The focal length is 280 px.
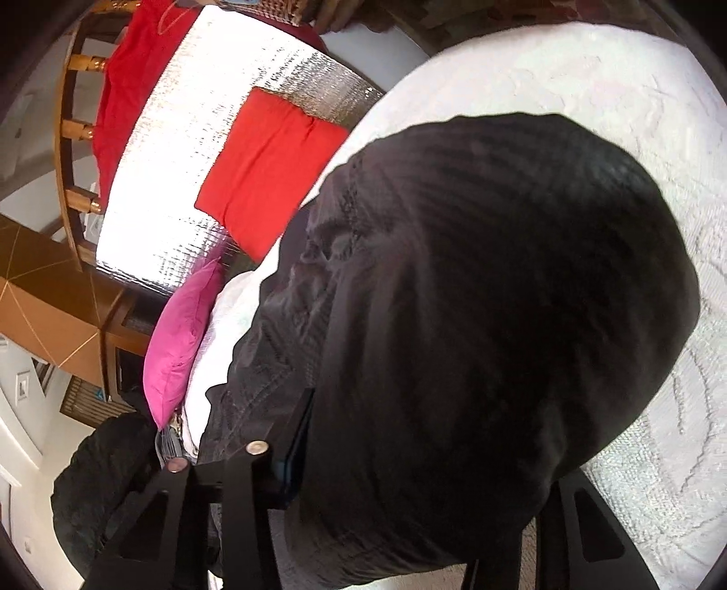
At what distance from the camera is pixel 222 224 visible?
677 mm

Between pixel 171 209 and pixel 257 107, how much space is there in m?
0.41

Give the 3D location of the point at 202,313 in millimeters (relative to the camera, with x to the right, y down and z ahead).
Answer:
(-356, -13, 528)

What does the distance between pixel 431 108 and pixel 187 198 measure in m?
0.77

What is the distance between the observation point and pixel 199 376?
0.54 meters

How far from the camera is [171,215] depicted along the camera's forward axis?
67.9 cm

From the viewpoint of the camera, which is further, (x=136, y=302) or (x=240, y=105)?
(x=136, y=302)

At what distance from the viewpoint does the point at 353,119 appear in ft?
2.16

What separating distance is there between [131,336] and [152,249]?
304mm

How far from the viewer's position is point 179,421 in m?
0.58

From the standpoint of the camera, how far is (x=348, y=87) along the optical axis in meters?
0.59

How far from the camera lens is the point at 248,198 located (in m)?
0.60

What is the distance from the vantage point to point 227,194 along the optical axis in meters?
0.63

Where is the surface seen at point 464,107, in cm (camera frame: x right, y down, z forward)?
(8.9, -19.6, 19.3)

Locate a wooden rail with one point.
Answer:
(77, 135)

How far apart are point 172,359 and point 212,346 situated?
100mm

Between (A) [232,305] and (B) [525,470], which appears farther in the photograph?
(A) [232,305]

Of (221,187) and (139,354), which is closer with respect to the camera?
(221,187)
